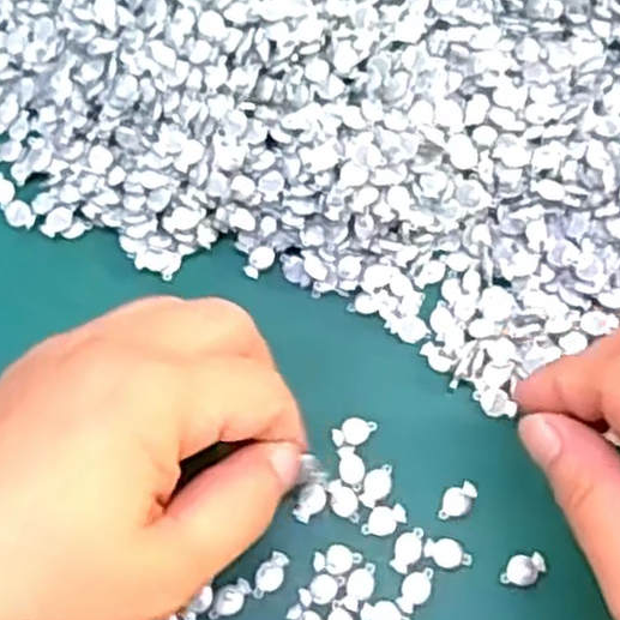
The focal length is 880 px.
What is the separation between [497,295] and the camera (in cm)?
30.1

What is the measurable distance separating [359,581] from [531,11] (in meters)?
0.20

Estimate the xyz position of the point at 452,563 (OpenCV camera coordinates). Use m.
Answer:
(0.044, 0.077, 0.273)

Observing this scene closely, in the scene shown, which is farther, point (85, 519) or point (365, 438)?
point (365, 438)

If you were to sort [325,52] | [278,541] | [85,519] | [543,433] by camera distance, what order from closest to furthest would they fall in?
1. [85,519]
2. [543,433]
3. [278,541]
4. [325,52]

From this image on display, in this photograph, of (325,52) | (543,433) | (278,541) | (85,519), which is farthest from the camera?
(325,52)

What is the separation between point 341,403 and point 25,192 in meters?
0.14

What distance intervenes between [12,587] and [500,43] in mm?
234

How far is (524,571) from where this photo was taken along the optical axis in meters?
0.27

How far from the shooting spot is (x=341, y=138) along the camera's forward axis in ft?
0.97

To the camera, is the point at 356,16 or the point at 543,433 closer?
the point at 543,433

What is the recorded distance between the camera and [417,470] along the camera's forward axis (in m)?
0.28

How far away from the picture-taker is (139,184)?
0.993 ft

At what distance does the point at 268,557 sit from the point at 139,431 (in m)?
0.09

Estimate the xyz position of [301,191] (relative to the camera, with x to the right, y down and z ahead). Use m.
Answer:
(-0.003, -0.041, 0.301)

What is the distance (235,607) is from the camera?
0.27 meters

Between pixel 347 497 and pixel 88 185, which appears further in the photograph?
pixel 88 185

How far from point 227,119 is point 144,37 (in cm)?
4.3

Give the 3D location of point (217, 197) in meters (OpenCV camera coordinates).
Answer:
(-0.032, -0.039, 0.305)

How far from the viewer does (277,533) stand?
275mm

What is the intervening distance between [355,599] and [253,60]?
17.8 cm

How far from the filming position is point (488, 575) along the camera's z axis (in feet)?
0.89

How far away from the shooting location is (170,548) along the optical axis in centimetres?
21.3
